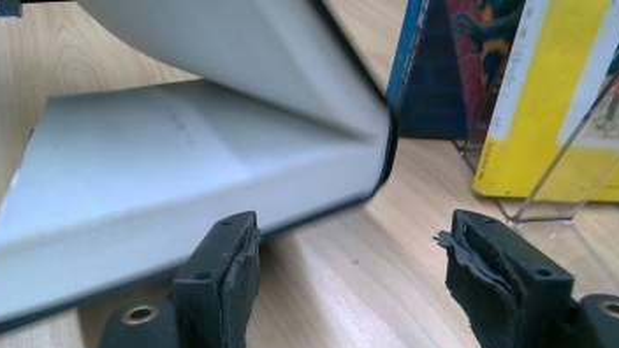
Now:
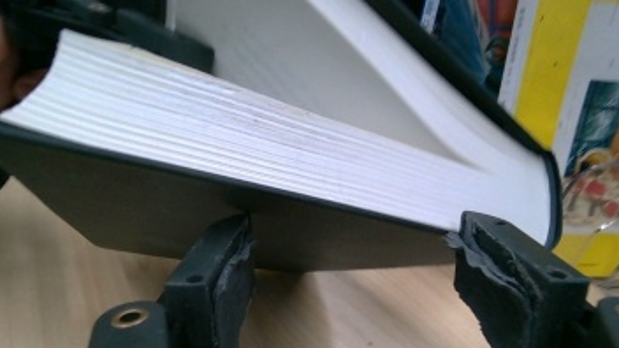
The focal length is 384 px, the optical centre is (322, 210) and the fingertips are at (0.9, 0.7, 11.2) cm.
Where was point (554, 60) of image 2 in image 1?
out of view
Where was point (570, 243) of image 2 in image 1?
[596, 159]
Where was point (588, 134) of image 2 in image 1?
out of view
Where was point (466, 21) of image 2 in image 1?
out of view
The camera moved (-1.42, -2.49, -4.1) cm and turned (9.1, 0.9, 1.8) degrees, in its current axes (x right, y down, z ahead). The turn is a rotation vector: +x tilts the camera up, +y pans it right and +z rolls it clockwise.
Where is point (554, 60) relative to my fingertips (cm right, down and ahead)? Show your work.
Same point in image 1: out of view, so can't triangulate
Depth by eye: about 25.5 cm
Right of the camera: about 15.6 cm
Down from the camera: about -10.1 cm
From the fingertips = (right, down, depth) - fingertips = (15.6, -10.1, 25.5) - (0.9, 0.7, 11.2) = (14.7, -10.8, 14.3) cm
Between the fingers? no
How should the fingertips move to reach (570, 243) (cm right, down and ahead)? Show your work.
Same point in image 1: (596, 159)
Lens distortion: small
Without the rotation = (596, 159) rotated by (-9.1, -0.9, -1.8) degrees = (584, 212)
Shift in y = 212 - 243 = -31 px
Pixels from centre = 212 - 210 = 2 px
Depth = (focal length * move down - pixels from centre * move ahead) / shift = (384 * (-2.49) - 2 * (-4.1)) / (-31) = (-956.16 - (-8.2)) / (-31) = -947.96 / (-31) = 30.6 cm
Right of the camera: about 20.0 cm
Down from the camera: about 2.6 cm
From the fingertips = (right, down, depth) - fingertips = (20.0, 2.6, 30.6) - (0.9, 0.7, 11.2) = (19.1, 1.9, 19.4) cm
Between the fingers? no
